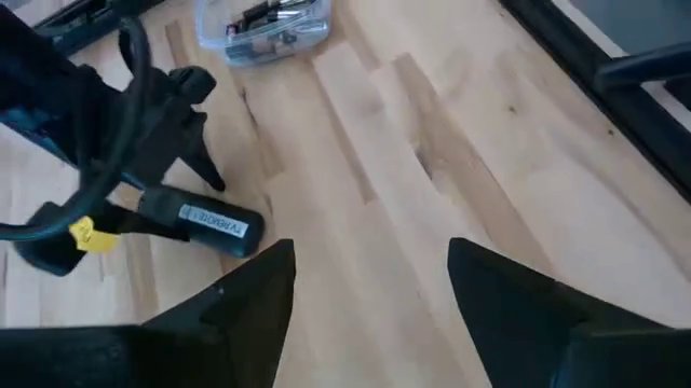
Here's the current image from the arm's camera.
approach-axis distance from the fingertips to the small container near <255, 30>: 30.5 centimeters
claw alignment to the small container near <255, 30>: 10.2 centimeters left, 8.8 centimeters up
